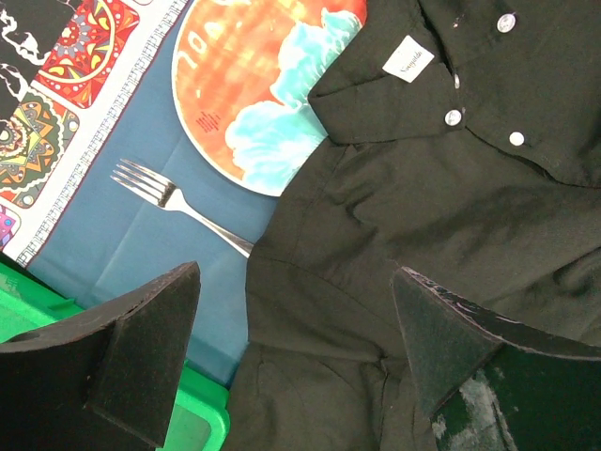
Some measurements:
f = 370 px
**Is the clothing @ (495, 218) neither left of the centre nor in the exact middle of the photo?**
Yes

**To grab the clothing, should the gripper head right or left in the camera's view?**
Right

